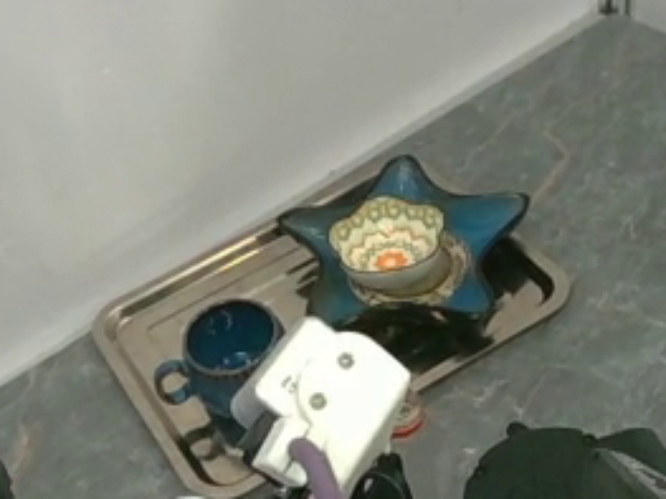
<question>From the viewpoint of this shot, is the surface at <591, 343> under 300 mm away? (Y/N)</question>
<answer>N</answer>
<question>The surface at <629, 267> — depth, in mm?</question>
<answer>822 mm</answer>
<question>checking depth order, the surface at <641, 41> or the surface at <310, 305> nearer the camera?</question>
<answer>the surface at <310, 305></answer>
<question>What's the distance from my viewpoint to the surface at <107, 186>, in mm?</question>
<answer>857 mm</answer>
